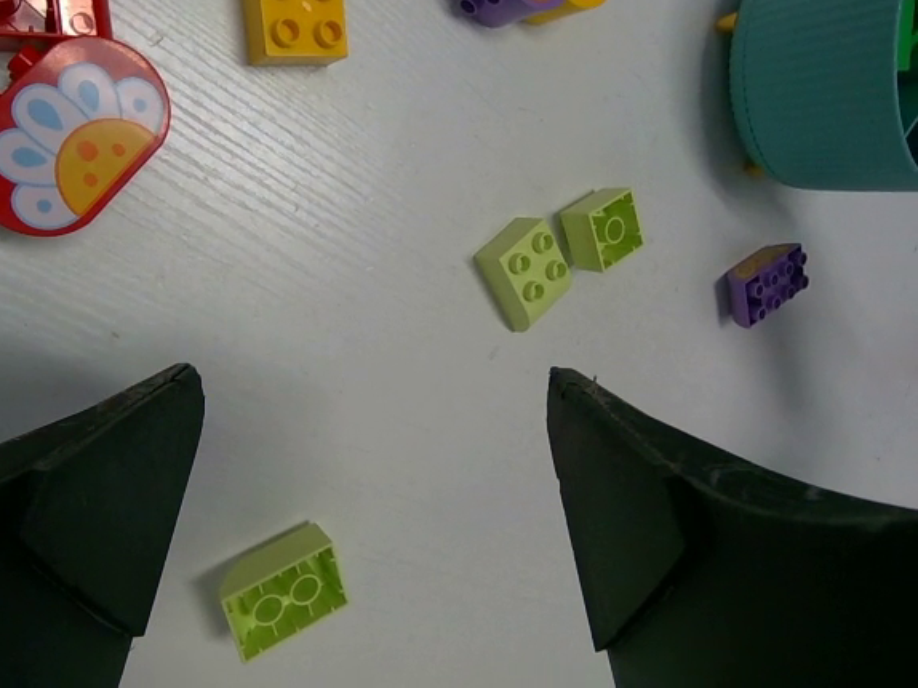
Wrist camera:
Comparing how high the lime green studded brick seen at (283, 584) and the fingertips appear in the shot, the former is lower.
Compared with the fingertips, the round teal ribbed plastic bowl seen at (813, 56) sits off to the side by 0.205 meters to the right.
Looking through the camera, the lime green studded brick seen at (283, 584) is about 0.250 meters away.
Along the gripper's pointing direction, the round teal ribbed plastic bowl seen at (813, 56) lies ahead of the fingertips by 0.203 meters.
